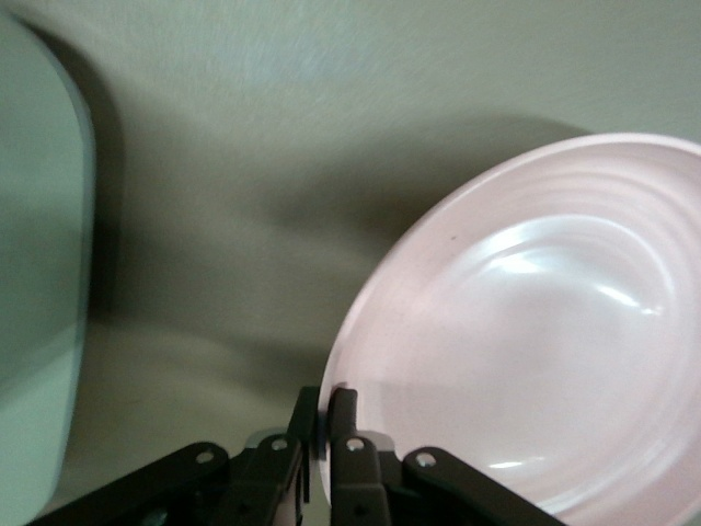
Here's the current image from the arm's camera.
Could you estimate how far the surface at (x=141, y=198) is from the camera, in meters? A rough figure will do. The depth is 0.18 m.
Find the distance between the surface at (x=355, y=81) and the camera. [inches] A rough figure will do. 6 in or so.
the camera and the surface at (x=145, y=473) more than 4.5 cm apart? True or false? True
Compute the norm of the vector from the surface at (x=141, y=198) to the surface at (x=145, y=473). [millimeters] About 122 mm apart.
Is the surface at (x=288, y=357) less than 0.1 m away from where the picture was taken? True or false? False
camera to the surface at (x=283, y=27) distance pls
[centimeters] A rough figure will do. The depth is 16 cm.
